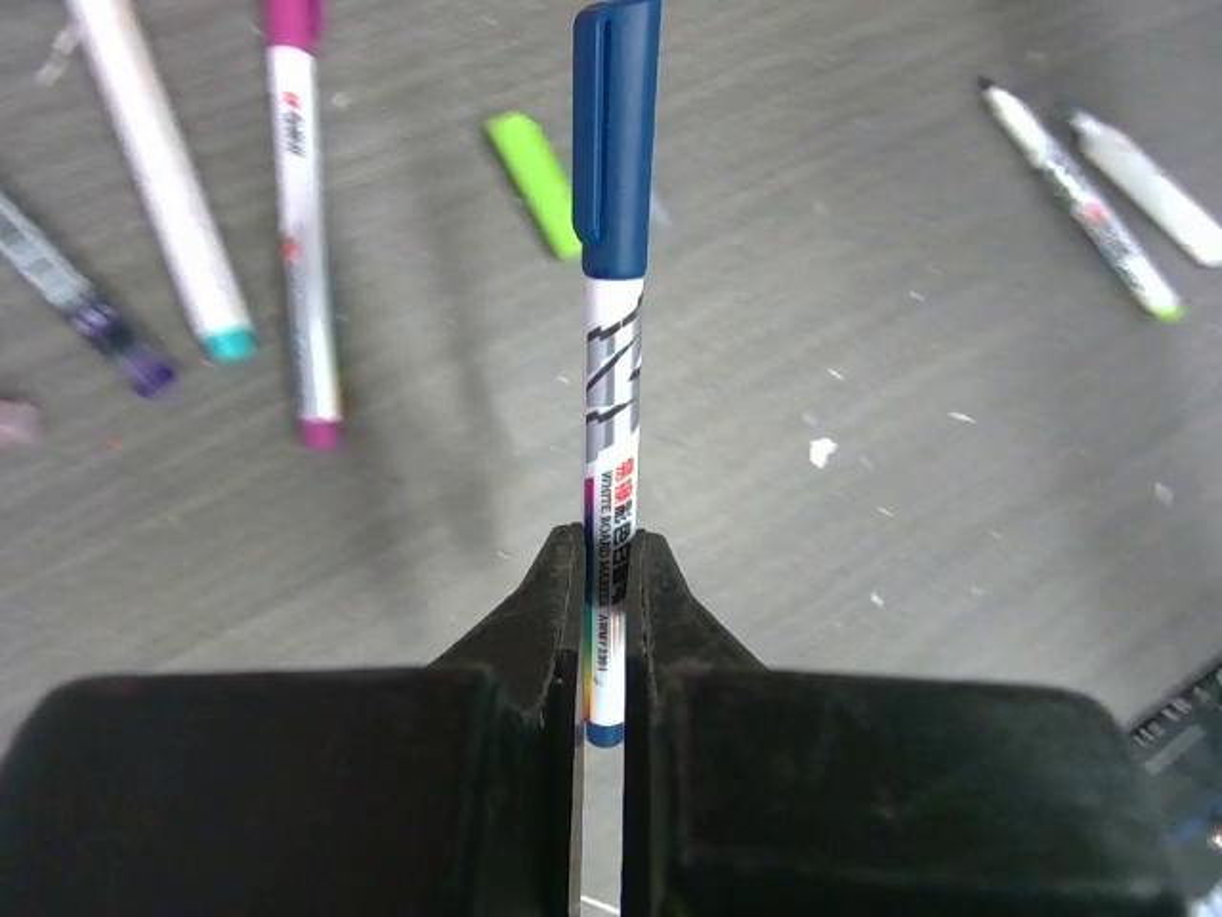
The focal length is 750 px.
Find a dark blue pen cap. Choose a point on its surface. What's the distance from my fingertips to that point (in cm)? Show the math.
Where the fingertips would meet: pixel (600, 546), depth ≈ 14.9 cm
Dark blue pen cap: pixel (613, 33), depth ≈ 10.5 cm
Ahead = object depth - fingertip depth = 10.5 - 14.9 = -4.4 cm
Right of the fingertips ≈ 0.2 cm
Down from the fingertips ≈ -7.7 cm
Total distance = √(ahead² + right² + down²) = √((-4.4)² + 0.2² + (-7.7)²) = 8.9 cm
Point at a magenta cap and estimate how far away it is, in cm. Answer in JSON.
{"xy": [319, 434], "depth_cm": 19.7}
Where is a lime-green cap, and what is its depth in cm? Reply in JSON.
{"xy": [520, 142], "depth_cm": 20.4}
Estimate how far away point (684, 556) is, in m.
0.25
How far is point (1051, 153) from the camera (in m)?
0.27
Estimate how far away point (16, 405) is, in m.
0.18
